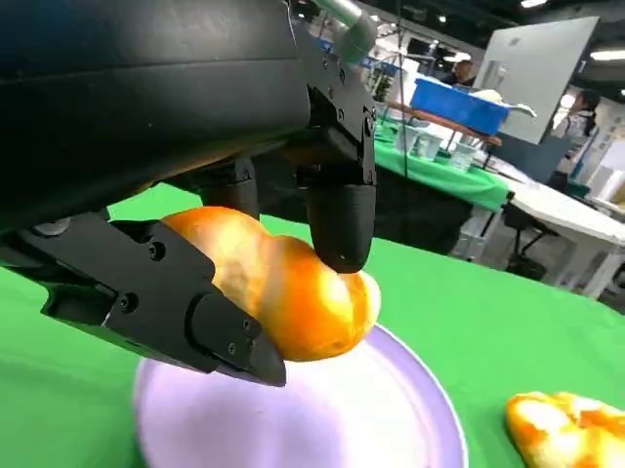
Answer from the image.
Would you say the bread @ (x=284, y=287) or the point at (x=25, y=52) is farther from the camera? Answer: The bread @ (x=284, y=287)
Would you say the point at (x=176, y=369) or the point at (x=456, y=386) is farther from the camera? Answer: The point at (x=456, y=386)
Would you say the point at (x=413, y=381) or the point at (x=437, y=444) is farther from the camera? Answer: The point at (x=413, y=381)
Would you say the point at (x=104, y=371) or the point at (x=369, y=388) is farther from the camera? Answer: The point at (x=369, y=388)
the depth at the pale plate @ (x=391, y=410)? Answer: 258 mm
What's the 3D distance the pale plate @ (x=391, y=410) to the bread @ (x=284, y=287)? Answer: 173 mm
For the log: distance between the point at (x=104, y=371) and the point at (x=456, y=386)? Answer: 260 mm
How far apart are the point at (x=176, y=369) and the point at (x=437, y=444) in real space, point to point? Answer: 166 mm
